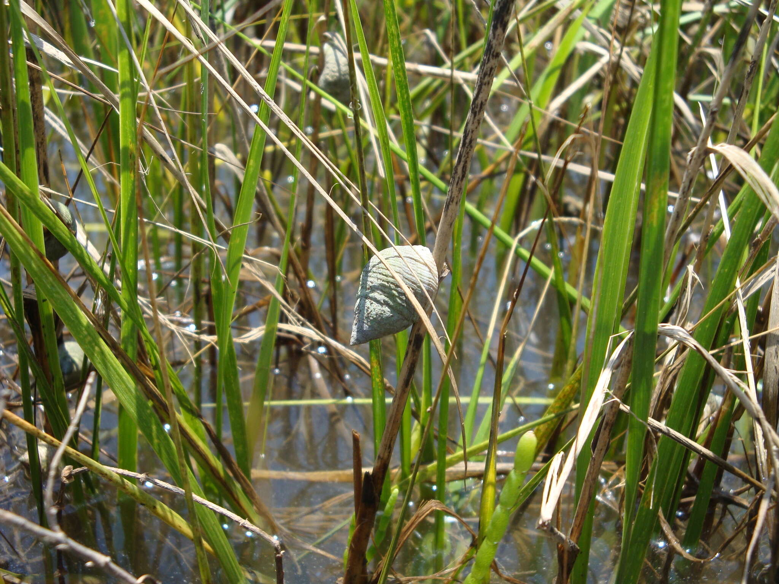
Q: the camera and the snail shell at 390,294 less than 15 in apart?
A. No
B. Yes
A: B.
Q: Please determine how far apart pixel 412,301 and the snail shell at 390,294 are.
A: 0.2 in
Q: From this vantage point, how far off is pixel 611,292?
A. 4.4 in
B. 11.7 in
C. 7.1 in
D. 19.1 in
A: C.
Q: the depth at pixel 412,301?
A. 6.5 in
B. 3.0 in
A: A.
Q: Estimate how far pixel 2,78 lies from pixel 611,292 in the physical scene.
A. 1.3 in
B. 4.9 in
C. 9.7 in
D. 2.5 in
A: B.
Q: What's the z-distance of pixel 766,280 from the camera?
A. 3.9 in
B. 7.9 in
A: B.
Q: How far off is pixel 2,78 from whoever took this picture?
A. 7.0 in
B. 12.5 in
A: A.
